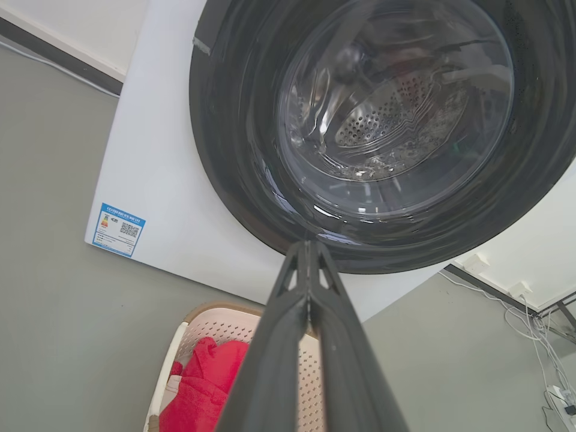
distance camera the washer at [396, 131]
I need it in millimeters. (Use not visible if it's out of view.) Answer: About 414 millimetres
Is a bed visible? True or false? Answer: False
Give a pixel on a laundry basket, and its distance along the optical axis in millimeters. (Use not visible if it's out of view.) Answer: [218, 326], 487 millimetres
